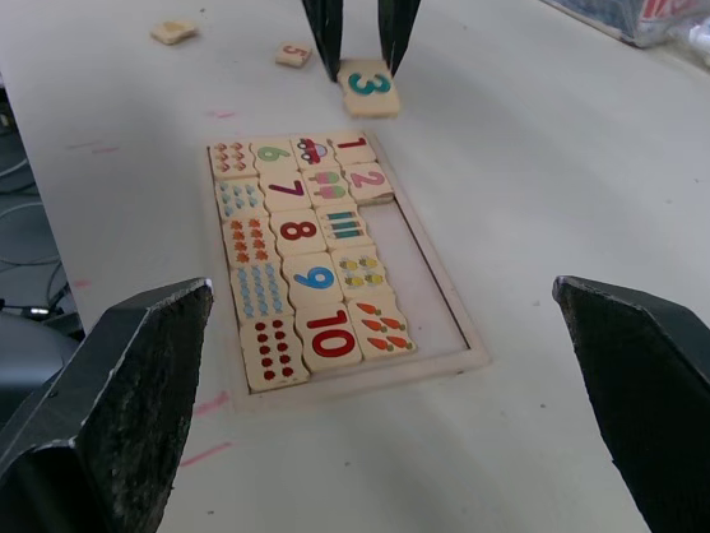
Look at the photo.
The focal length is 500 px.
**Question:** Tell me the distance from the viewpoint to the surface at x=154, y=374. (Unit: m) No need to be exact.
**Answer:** Around 0.07 metres.

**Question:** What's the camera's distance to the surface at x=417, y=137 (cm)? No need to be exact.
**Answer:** Approximately 37 centimetres.

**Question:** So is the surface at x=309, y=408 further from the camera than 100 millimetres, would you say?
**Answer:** yes

